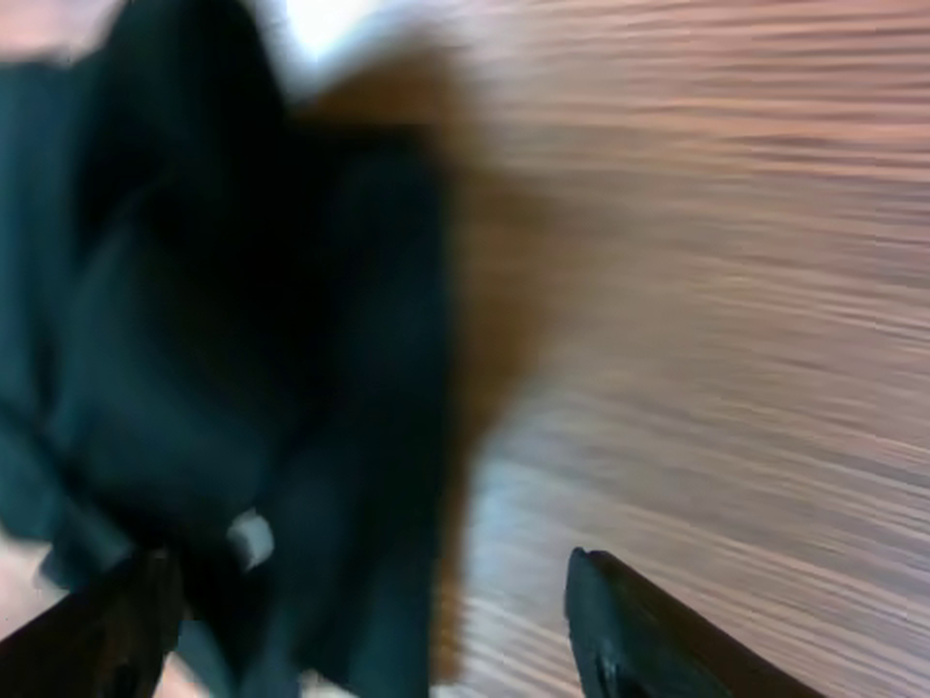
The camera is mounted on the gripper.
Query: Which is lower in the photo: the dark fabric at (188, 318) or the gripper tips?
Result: the gripper tips
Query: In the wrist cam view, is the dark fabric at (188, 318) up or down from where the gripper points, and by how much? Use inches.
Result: up by 0.6 inches
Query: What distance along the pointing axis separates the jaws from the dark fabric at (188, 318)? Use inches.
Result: approximately 2.7 inches
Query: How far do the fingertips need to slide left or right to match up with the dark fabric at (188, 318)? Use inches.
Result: left by 1.8 inches
